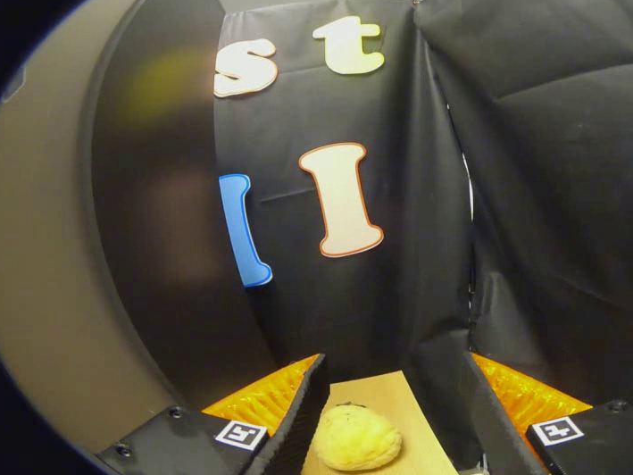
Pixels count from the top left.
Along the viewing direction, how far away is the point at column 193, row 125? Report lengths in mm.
401 mm
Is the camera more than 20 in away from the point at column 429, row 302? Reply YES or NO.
YES
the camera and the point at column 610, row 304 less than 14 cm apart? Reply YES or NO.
NO
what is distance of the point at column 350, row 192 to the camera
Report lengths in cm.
70.7 cm
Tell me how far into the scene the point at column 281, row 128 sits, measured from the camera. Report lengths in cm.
69.3 cm
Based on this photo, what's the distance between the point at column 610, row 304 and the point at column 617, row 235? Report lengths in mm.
125 mm
